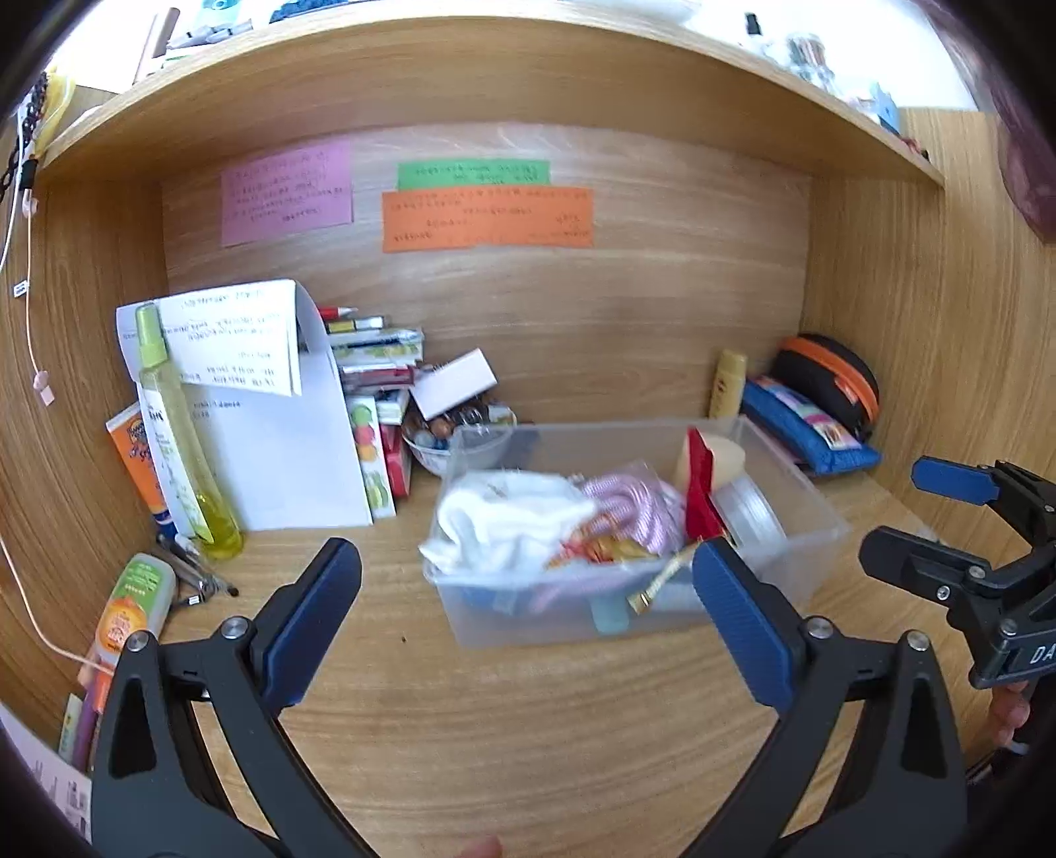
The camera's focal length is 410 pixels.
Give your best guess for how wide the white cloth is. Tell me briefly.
Approximately 5.2 centimetres.

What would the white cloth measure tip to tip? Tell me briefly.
Maybe 7.4 centimetres.

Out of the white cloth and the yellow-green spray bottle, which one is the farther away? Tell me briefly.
The yellow-green spray bottle, it's more distant.

